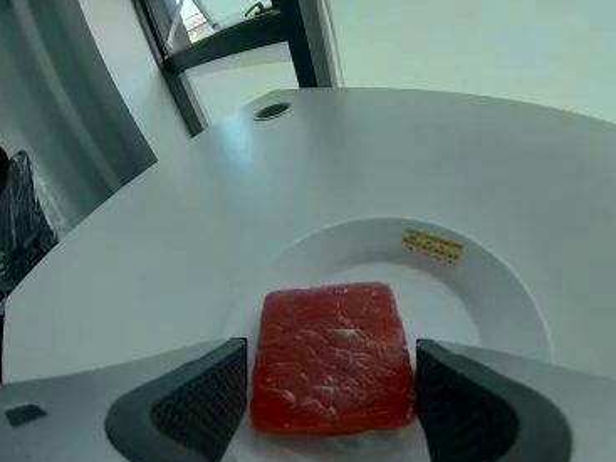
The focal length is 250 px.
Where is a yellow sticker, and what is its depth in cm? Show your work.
Position in the image: (432, 247)
Edge pixels: (403, 237), (460, 254)
Span in the image = √((460 − 403)² + (254 − 237)²) = 59 px
Physical span ≈ 3.4 cm
Depth = focal length × physical span / span in the image = 250 × 3.4 / 59 = 14.4 cm
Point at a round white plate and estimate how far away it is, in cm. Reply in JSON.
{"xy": [526, 304], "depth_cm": 10.3}
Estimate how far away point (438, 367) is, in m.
0.07
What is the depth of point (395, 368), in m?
0.09
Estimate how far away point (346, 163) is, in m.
0.24
